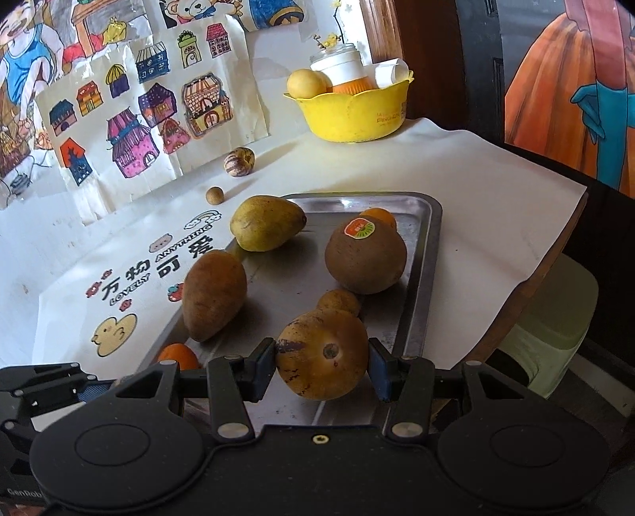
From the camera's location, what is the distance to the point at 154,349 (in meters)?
0.214

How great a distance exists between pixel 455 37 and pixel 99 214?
774 millimetres

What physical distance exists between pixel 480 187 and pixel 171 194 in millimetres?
471

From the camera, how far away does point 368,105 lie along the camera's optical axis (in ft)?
1.214

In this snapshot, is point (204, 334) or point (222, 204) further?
point (222, 204)

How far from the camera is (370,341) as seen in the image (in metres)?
0.126

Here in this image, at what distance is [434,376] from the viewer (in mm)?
83

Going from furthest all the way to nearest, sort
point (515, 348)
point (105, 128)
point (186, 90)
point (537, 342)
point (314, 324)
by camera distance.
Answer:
1. point (515, 348)
2. point (537, 342)
3. point (186, 90)
4. point (105, 128)
5. point (314, 324)

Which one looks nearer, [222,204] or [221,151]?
[222,204]

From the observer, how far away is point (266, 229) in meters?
0.263

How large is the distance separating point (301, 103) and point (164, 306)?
0.342m

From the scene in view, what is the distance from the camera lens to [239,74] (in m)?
0.408

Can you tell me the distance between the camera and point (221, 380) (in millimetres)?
79

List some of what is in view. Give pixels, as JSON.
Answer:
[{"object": "small round brown fruit", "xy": [340, 302]}]

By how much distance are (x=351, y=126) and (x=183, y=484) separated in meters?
0.454

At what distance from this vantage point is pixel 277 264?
0.904ft

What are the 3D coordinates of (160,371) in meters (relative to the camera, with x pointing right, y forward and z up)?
(-0.051, 0.080, -0.031)

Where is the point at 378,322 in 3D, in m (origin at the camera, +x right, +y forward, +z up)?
(0.040, 0.201, -0.034)
